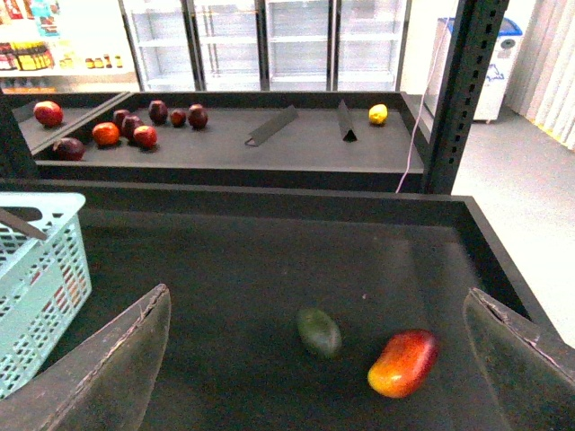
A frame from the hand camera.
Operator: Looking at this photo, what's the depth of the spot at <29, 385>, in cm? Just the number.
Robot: 6.2
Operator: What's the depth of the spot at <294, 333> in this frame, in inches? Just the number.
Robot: 22.3
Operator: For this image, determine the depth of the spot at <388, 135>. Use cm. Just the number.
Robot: 124.5
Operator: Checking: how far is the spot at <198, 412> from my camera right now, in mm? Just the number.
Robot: 471
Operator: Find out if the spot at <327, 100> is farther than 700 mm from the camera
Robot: Yes
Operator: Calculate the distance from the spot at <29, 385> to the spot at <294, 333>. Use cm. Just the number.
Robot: 53.0
